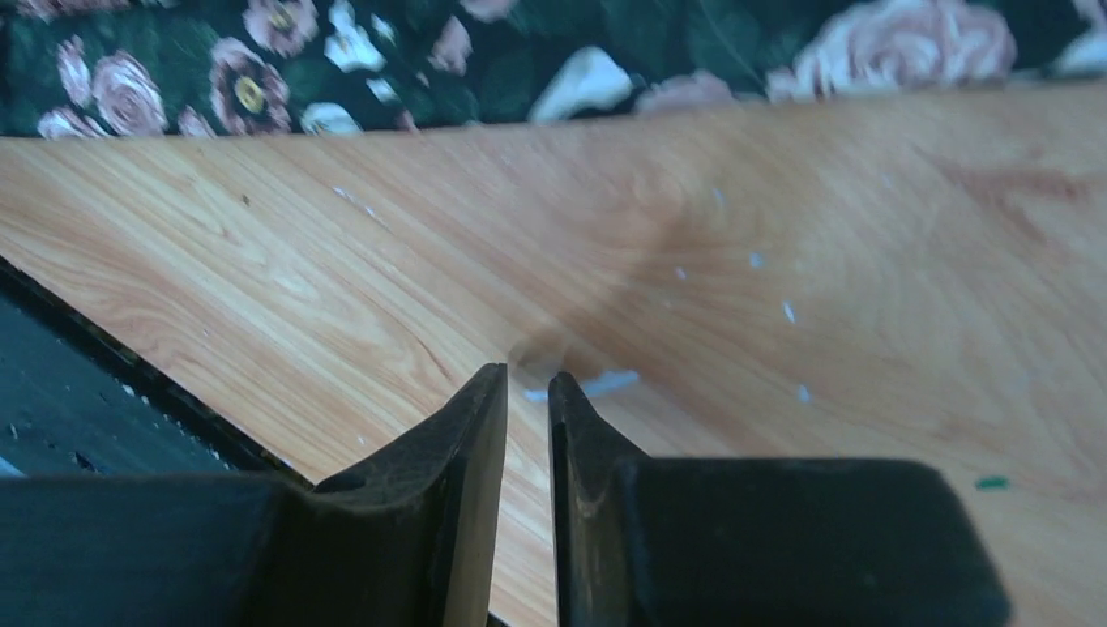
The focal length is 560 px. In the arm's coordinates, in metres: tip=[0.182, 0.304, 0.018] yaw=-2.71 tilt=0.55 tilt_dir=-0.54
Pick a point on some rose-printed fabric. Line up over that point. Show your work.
Rose-printed fabric: at (124, 68)
Spot straight below the gripper: (531, 370)
Error right in the picture ≈ -0.101 m
Error up in the picture ≈ 0.077 m
Picture right, in the arm's axes = (cos(yaw), sin(yaw)) = (cos(-2.71), sin(-2.71)) = (-0.908, -0.418)
Picture up, in the arm's axes = (-sin(yaw), cos(yaw)) = (0.418, -0.908)
Move = error right × picture right + error up × picture up = -0.101 × (-0.908, -0.418) + 0.077 × (0.418, -0.908) = (0.124, -0.028) m
Target = tip + move = (0.182, 0.304) + (0.124, -0.028) = (0.306, 0.276) m
Length of the move = √(0.124² + (-0.028)²) = 0.127 m
Lined up before the move (within 0.02 m)? 0.127 ≥ 0.02, so no
